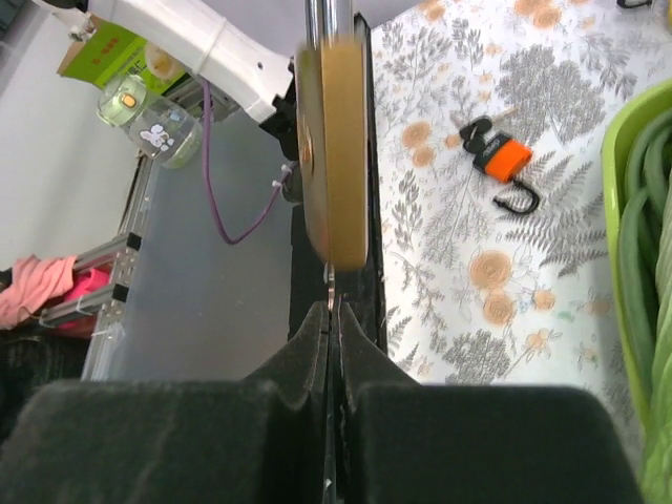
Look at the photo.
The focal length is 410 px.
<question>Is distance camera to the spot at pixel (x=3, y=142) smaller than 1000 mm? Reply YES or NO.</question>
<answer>NO</answer>
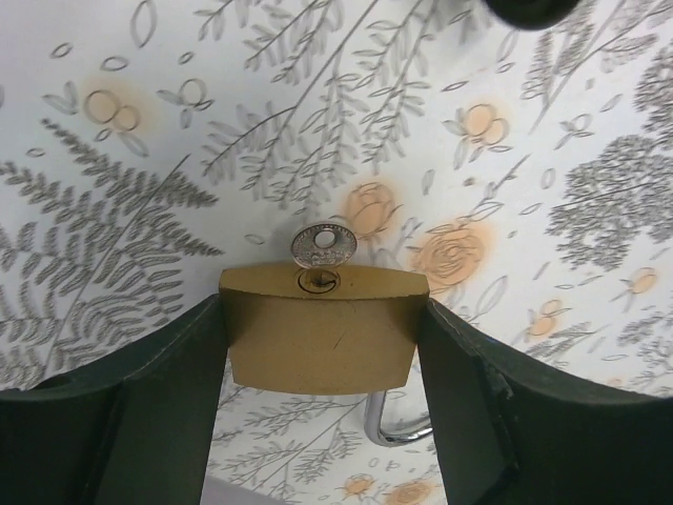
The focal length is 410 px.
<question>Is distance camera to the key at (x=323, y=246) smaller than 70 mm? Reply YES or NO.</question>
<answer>NO</answer>
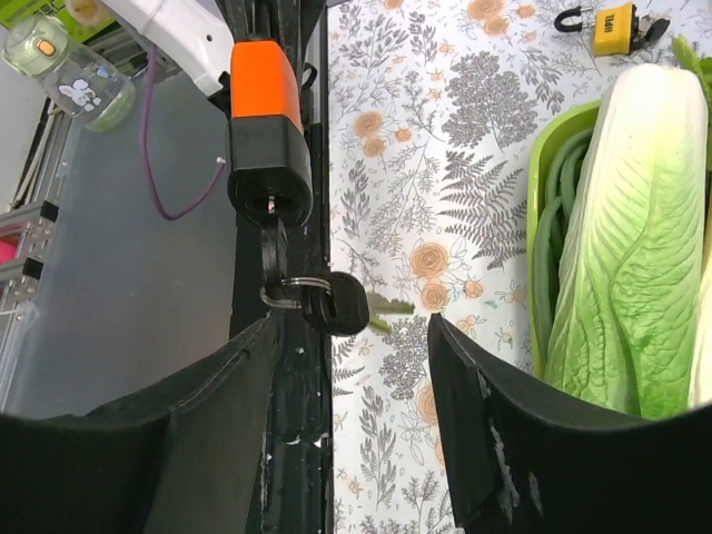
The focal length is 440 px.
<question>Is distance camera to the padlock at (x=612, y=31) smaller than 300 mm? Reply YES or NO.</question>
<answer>NO</answer>
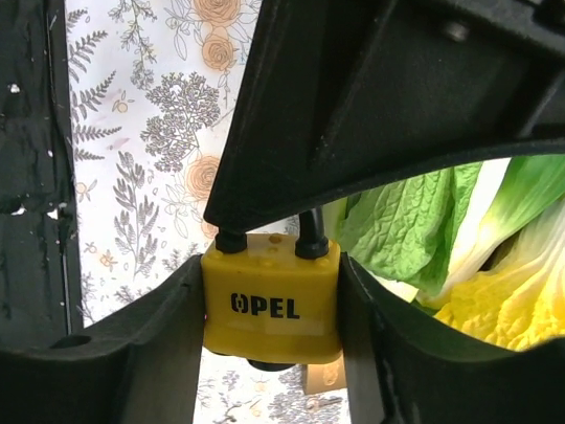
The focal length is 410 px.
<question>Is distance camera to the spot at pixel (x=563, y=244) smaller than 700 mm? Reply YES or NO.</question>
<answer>YES</answer>
